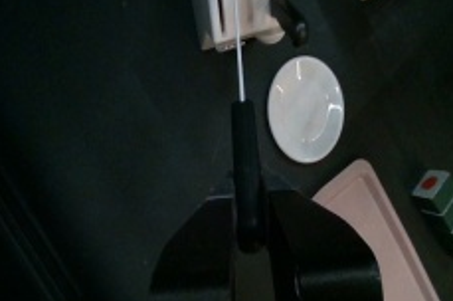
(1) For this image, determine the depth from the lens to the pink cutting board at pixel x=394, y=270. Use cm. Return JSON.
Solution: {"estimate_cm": 38.9}
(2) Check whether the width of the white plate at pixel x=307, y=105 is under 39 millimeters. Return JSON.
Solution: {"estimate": false}
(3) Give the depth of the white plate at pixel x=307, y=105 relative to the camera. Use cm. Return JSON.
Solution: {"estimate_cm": 37.4}
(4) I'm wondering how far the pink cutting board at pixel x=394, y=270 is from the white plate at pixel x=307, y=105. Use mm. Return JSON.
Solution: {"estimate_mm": 192}
